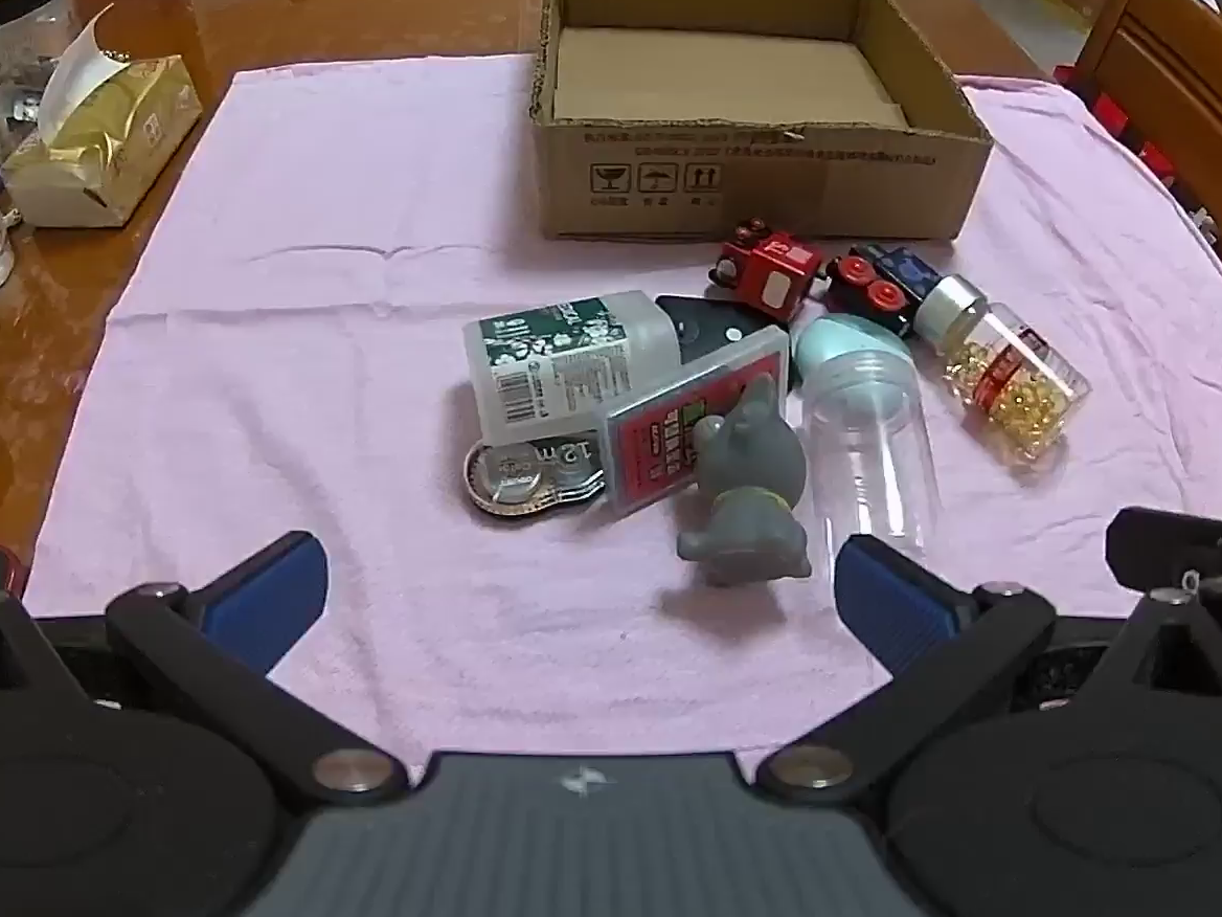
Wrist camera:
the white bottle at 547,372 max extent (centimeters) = 8.2
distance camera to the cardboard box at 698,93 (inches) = 20.2
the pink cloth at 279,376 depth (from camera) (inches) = 14.3
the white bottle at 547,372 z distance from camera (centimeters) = 30.0
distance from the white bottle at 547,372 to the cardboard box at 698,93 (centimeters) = 29.7
